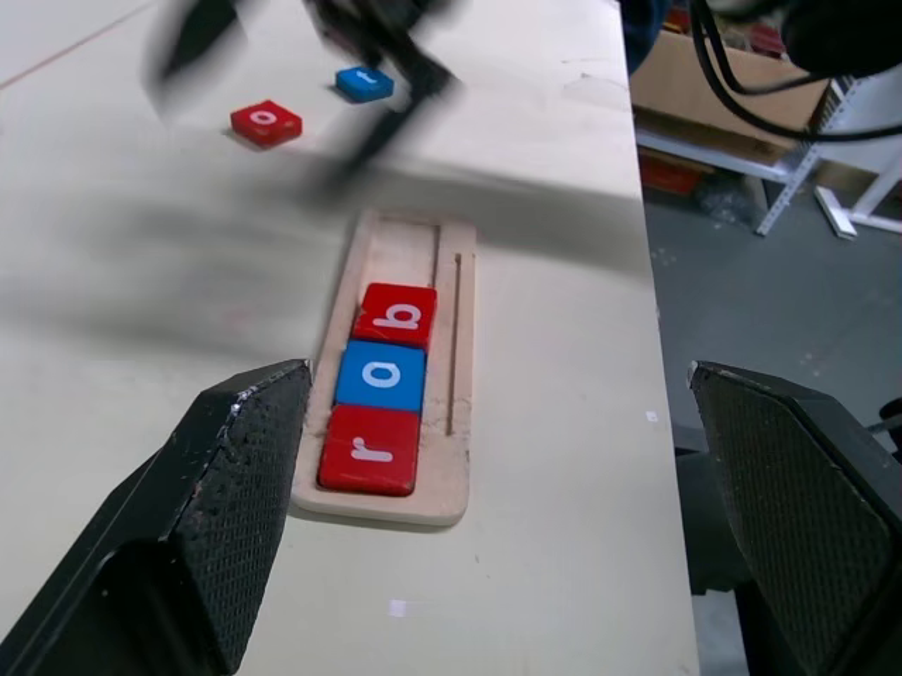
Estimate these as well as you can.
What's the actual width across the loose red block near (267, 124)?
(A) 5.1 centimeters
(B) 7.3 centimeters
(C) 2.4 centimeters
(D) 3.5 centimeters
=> (D)
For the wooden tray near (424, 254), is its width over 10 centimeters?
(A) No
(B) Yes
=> (A)
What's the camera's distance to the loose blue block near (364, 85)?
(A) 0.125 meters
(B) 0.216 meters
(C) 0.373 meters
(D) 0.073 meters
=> (C)
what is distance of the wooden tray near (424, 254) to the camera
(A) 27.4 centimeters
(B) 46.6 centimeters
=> (A)
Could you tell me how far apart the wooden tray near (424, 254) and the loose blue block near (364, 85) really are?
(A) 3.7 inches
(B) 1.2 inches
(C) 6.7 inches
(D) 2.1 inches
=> (C)
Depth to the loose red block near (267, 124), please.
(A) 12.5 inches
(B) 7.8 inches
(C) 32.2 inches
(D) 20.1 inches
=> (A)
